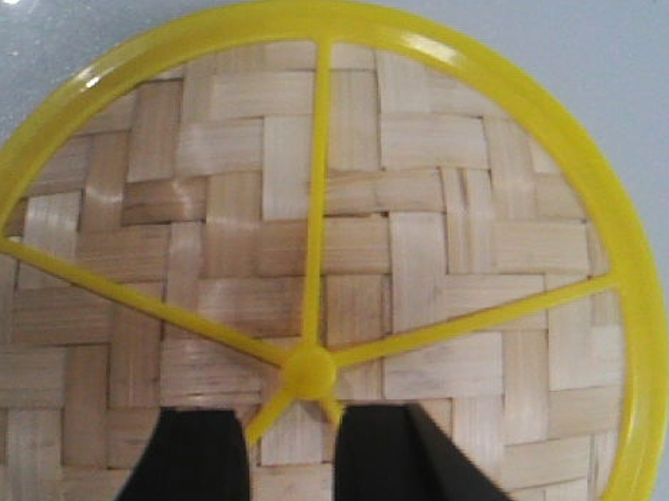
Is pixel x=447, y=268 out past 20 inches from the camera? no
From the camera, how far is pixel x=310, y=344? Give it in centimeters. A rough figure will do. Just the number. 18
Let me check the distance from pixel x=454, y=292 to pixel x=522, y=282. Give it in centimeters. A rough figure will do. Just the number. 2
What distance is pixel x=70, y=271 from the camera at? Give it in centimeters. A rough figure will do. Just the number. 19
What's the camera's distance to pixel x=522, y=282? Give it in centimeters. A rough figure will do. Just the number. 21
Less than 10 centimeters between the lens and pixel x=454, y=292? no
